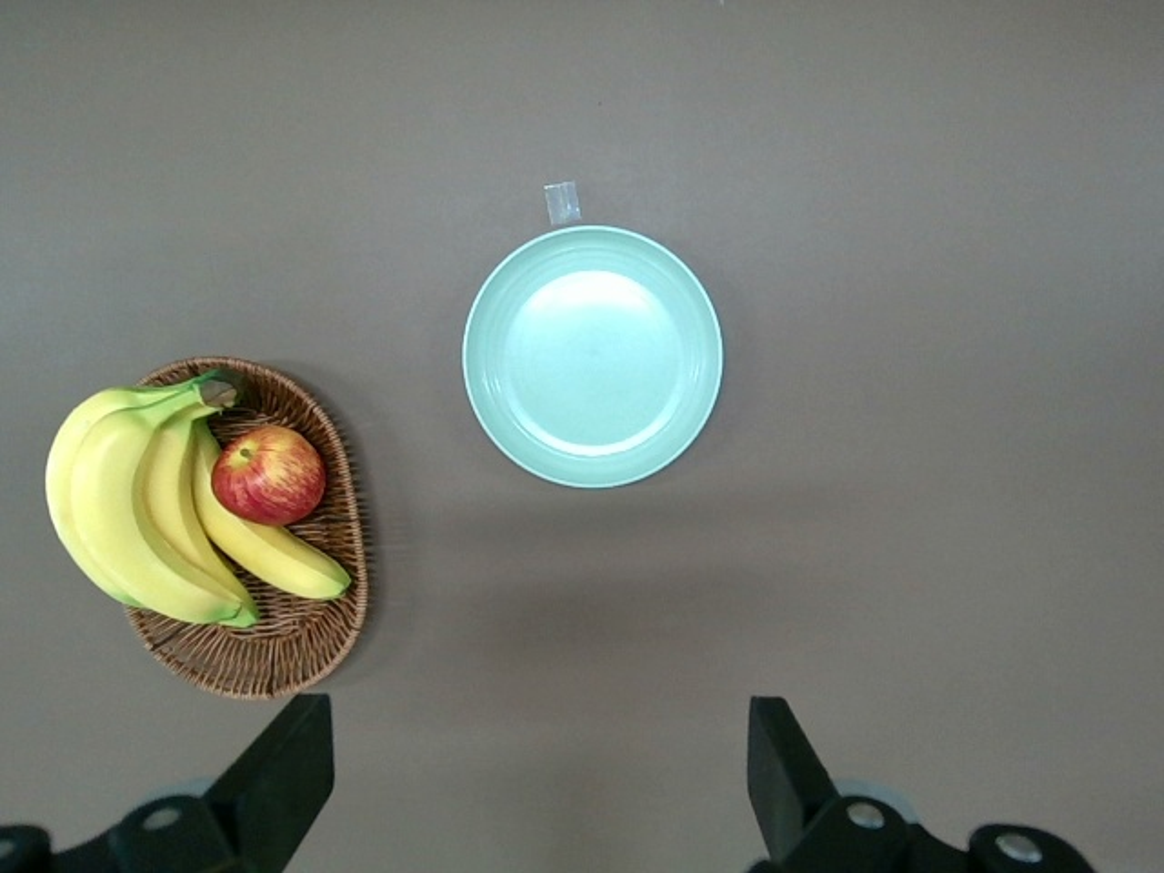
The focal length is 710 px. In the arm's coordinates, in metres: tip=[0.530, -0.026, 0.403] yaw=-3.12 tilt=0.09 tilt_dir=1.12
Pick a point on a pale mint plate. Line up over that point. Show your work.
Pale mint plate: pixel (592, 355)
Where the gripper would land: (595, 437)
Gap right in the image: about -0.002 m
Gap up in the image: about 0.064 m
Image right, in the arm's axes = (cos(yaw), sin(yaw)) = (cos(-3.12), sin(-3.12)) = (-1.000, -0.022)
Image up, in the arm's axes = (-sin(yaw), cos(yaw)) = (0.022, -1.000)
Move = gap right * image right + gap up * image up = -0.002 * (-1.000, -0.022) + 0.064 * (0.022, -1.000) = (0.003, -0.064) m
New position = tip + move = (0.530, -0.026) + (0.003, -0.064) = (0.533, -0.090) m
Distance to move = sqrt(0.003^2 + (-0.064)^2) = 0.064 m
Lined up already (within 0.02 m)? 0.064 >= 0.02, so no
